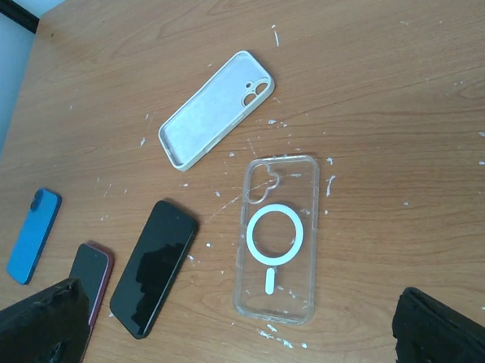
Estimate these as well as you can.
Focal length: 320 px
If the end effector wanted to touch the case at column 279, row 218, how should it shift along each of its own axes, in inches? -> right 1.4in, down 3.8in and forward 7.4in
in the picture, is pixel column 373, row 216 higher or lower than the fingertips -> higher
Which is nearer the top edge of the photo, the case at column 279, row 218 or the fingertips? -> the case at column 279, row 218
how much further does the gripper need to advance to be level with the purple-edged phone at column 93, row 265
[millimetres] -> 242mm
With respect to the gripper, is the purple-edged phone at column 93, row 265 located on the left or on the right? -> left
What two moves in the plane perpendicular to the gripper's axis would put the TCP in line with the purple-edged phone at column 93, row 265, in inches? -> left 7.5in and down 8.1in
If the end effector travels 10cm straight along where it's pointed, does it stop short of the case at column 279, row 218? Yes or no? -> yes
